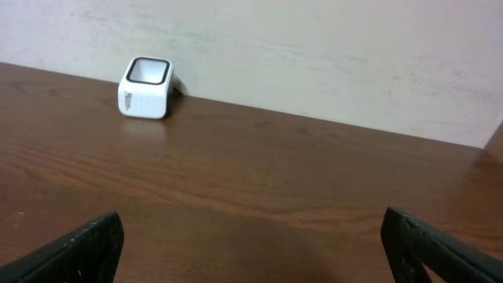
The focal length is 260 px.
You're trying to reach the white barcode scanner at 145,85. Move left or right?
left
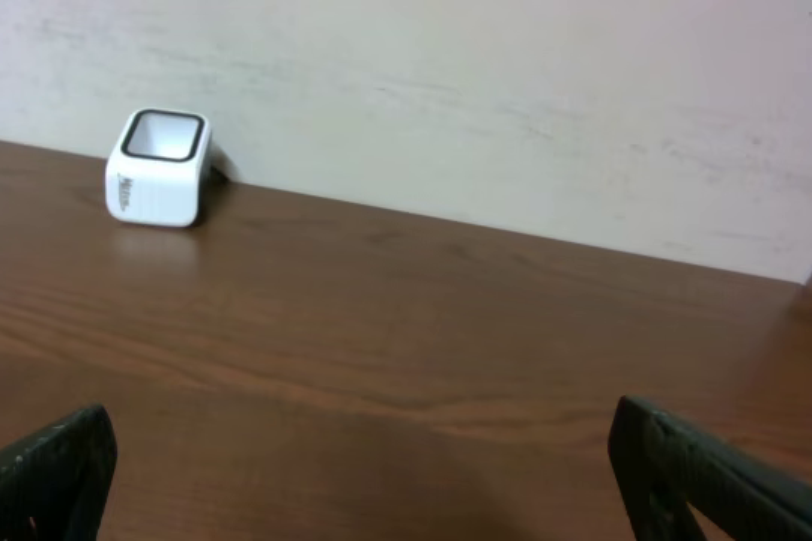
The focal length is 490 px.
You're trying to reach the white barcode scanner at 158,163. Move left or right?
left
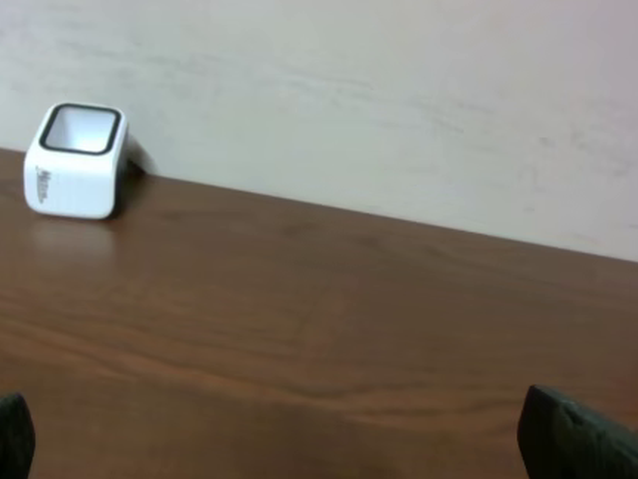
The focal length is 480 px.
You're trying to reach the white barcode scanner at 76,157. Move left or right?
left
